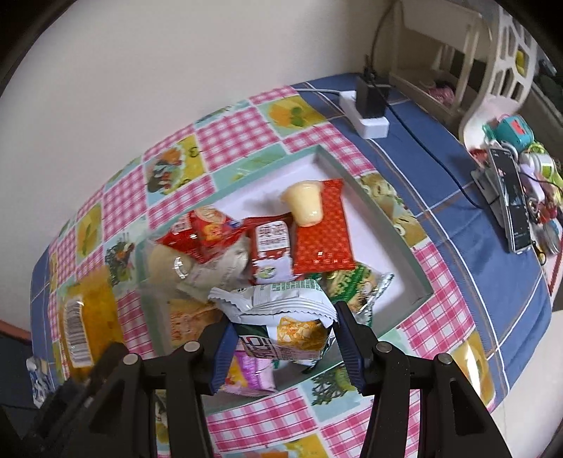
1. Going sideways from the left border of the picture to the white-and-green snack pack, would the path cross the black adapter's horizontal position?
no
2. A lid slides in horizontally and hides the black adapter only after hiding the white-and-green snack pack. From which side of the image does it enter: left or right?
left
